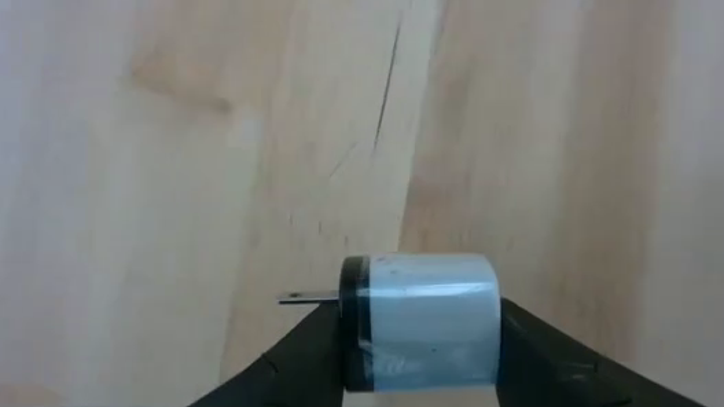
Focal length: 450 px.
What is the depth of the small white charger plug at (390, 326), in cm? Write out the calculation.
Real span ≈ 2.9 cm
Edges: (387, 255), (394, 390)
Apparent span = √((394 - 387)² + (390 - 255)²) = 135 px
Distance from the camera = focal length × real span / apparent span = 450 × 2.9 / 135 = 9.7 cm
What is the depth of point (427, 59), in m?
0.133
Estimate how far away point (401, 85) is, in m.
0.132
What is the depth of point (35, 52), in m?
0.127
